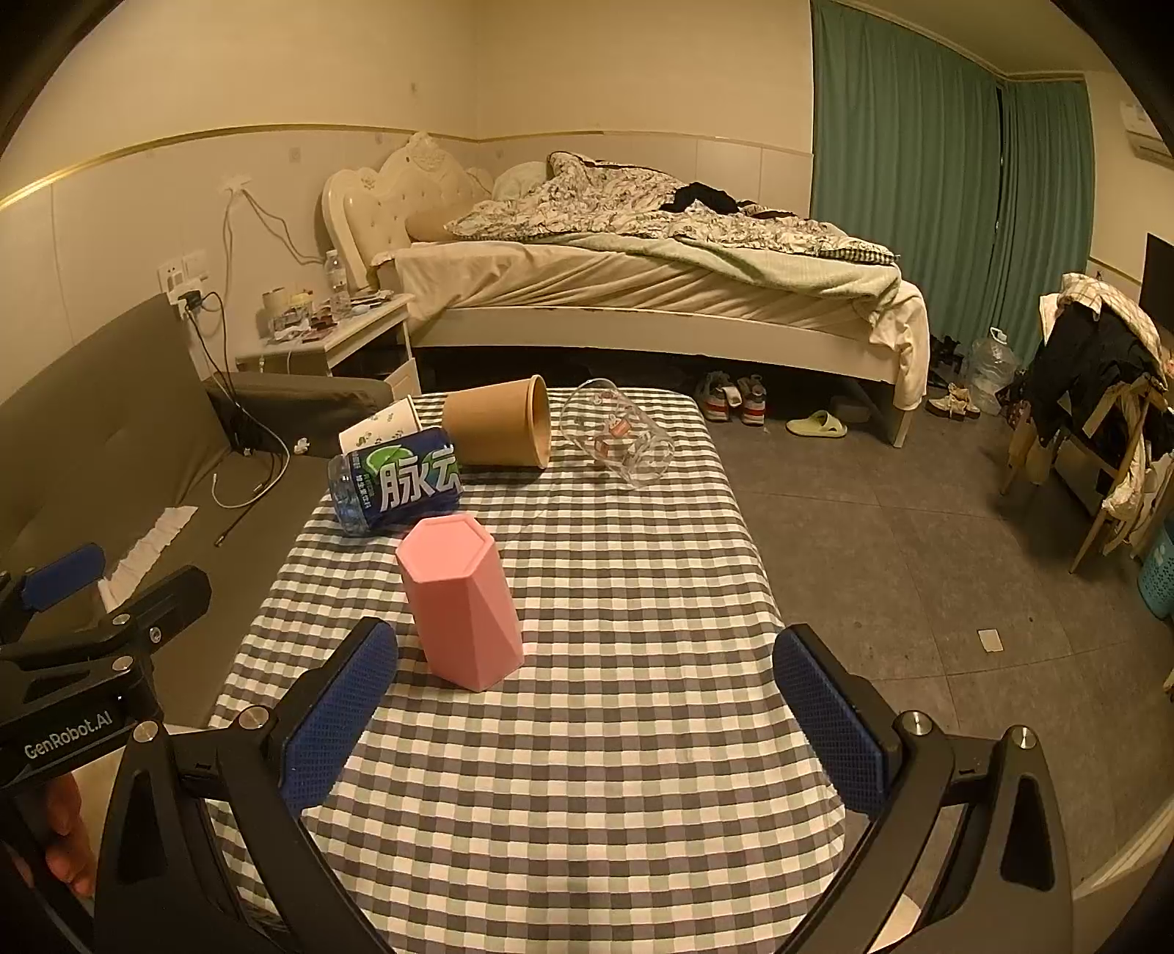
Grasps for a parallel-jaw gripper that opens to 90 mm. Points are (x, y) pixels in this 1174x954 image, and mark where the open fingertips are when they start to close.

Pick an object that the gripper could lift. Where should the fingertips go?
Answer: [[393, 611], [522, 571]]

